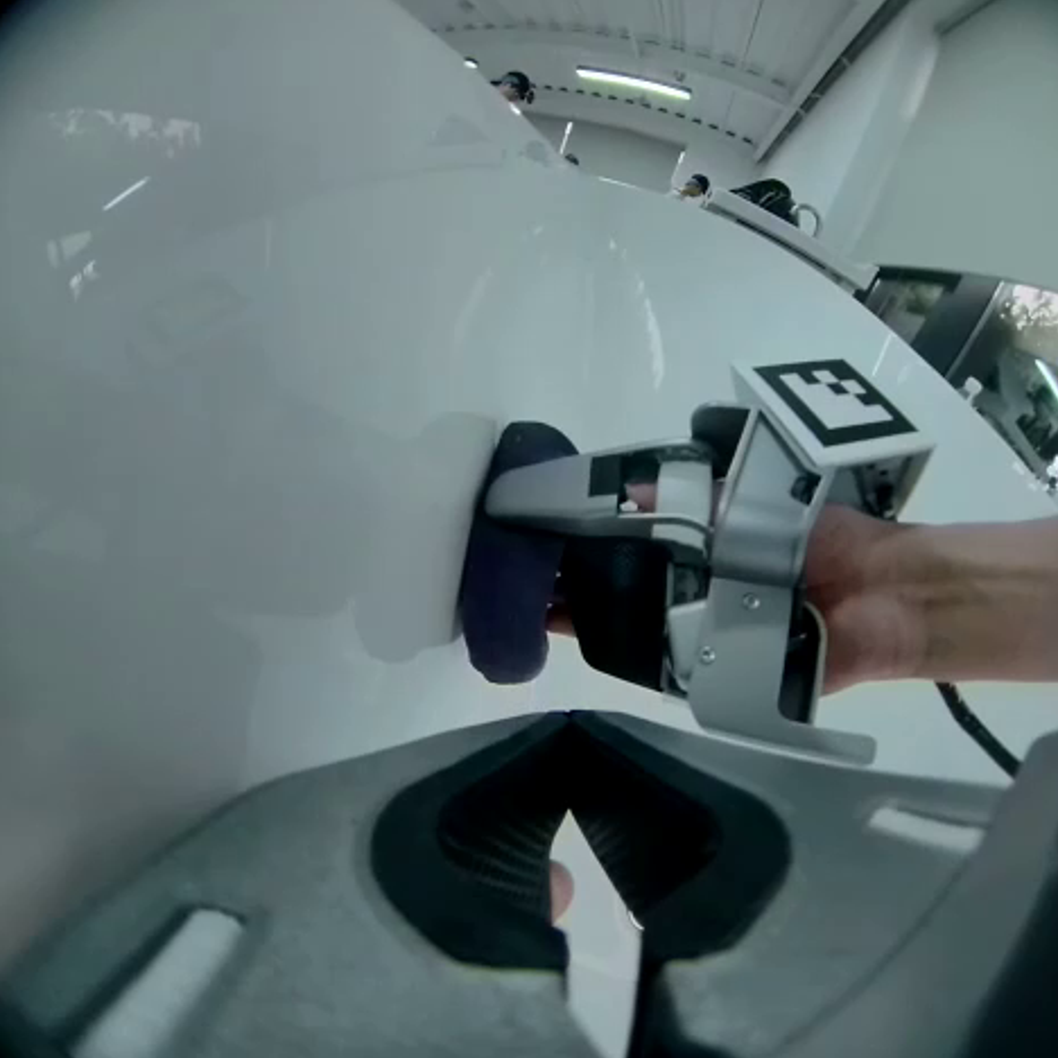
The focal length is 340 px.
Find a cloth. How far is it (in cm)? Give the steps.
Pixel: (505, 611)
Endpoints: (466, 544), (562, 560)
Apparent size = √((562 - 466)² + (560 - 544)²) = 97 px
True size ≈ 5.0 cm
Depth = focal length × true size / apparent size = 340 × 5.0 / 97 = 17.5 cm
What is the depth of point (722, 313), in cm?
59.4
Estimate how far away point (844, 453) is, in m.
0.093
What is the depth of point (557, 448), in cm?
19.6
